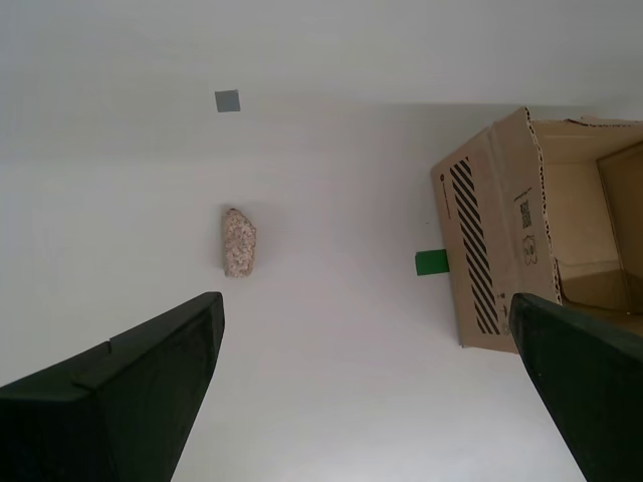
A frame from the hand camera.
Input: How far from the camera would you say point [115, 43] is? Round it. Tell me briefly.
Output: Roughly 38 centimetres from the viewpoint.
Input: Estimate the camera's range to point [306, 65]. Round it. Tell me briefly.
Output: The camera is 41 centimetres from point [306, 65].
Input: Which is further into the scene, point [434, 141] or point [249, 253]? Tell me briefly.
Output: Point [434, 141] is farther.
